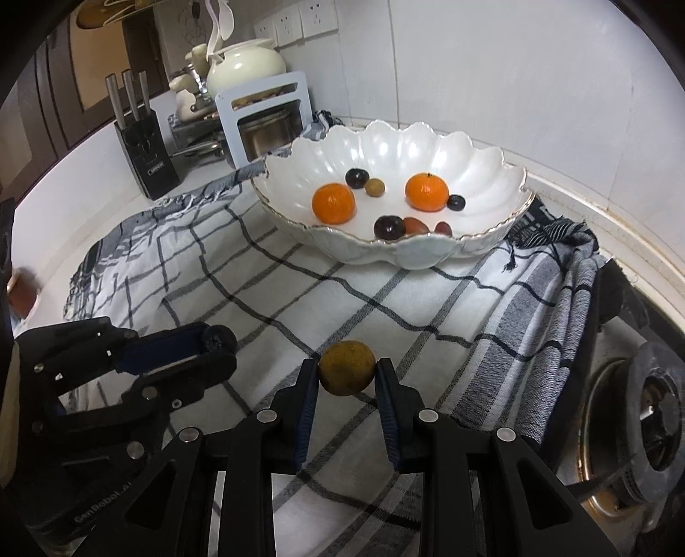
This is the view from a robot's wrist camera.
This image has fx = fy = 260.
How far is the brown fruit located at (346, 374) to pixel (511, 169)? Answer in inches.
10.7
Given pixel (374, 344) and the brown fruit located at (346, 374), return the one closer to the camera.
brown fruit located at (346, 374)
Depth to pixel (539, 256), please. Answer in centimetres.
19.8
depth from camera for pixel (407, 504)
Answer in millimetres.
102
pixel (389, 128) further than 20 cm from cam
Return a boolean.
True
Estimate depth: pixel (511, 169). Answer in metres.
0.223
